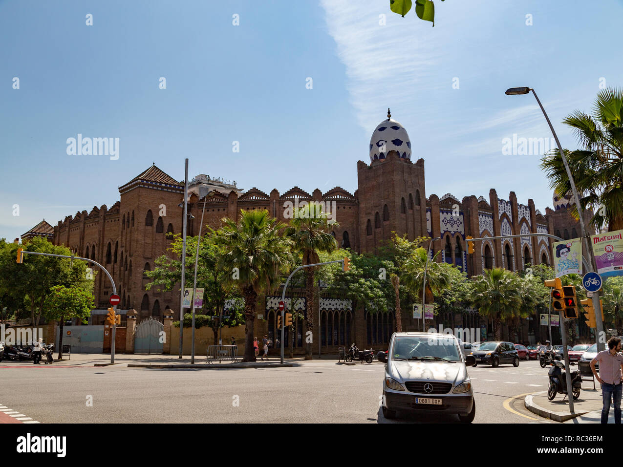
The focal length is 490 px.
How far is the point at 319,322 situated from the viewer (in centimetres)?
3656

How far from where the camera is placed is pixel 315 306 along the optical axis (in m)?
40.6

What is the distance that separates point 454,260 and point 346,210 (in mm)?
12918

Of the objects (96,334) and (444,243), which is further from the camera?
(444,243)

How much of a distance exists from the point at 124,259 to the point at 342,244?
23.0m

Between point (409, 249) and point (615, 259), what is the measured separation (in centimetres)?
3244

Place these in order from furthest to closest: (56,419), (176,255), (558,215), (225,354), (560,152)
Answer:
1. (558,215)
2. (176,255)
3. (225,354)
4. (560,152)
5. (56,419)

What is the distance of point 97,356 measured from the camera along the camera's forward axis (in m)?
33.9

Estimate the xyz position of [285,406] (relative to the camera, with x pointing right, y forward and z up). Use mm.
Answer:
(-559, 10396, -3667)

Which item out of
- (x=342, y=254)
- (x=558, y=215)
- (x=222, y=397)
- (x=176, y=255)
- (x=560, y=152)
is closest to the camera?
(x=222, y=397)

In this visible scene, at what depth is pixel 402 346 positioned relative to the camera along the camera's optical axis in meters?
10.0

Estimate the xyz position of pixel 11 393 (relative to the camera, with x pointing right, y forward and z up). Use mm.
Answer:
(-7427, 12153, -3980)

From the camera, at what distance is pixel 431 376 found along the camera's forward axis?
8648mm

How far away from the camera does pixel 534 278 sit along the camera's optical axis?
49.9 m

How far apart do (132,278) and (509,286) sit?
35.4 metres

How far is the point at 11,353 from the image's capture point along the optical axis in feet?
96.2

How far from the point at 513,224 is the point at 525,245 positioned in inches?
139

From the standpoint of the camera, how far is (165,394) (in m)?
12.2

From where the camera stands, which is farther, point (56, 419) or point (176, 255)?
point (176, 255)

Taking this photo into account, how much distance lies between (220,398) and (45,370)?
1451cm

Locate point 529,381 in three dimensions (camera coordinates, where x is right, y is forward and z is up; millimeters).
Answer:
(8425, 18983, -5703)

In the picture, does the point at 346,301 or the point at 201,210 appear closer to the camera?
the point at 346,301
